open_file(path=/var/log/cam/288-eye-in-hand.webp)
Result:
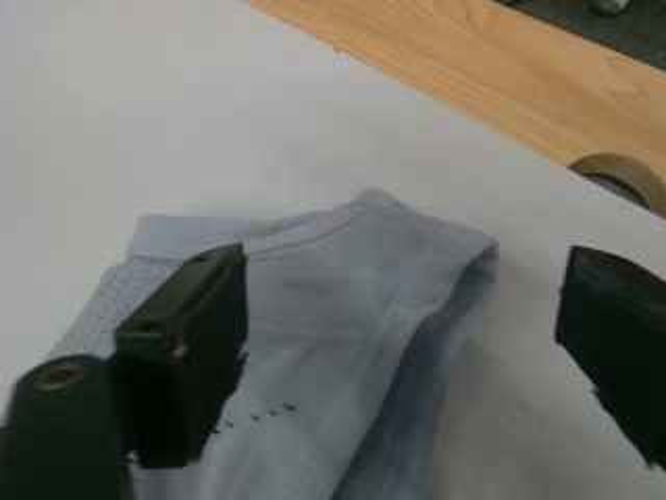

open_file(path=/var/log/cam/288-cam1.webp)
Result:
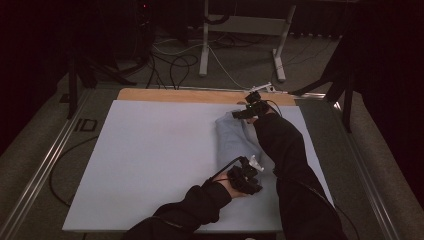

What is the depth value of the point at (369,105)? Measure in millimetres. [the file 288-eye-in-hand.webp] ~221 millimetres
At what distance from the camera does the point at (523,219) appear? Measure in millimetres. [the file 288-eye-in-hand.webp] ~188 millimetres
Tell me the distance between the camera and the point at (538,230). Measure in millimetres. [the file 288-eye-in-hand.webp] ~186 millimetres
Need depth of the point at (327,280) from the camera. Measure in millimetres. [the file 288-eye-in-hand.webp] ~171 millimetres
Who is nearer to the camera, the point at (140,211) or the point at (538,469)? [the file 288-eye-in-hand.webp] the point at (538,469)
